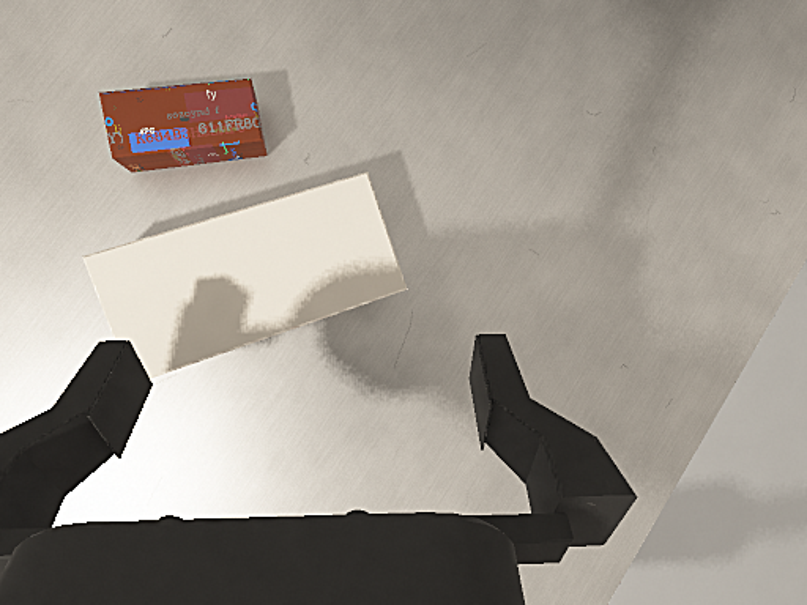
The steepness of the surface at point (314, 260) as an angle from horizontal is 0°.
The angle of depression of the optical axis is 79°.
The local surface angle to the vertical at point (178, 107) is 90°.
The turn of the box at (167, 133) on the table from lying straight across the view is 10°.
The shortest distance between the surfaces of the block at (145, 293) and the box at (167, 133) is 2 centimeters.
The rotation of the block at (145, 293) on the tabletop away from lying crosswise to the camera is 19°.
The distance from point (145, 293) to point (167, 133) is 6 centimeters.
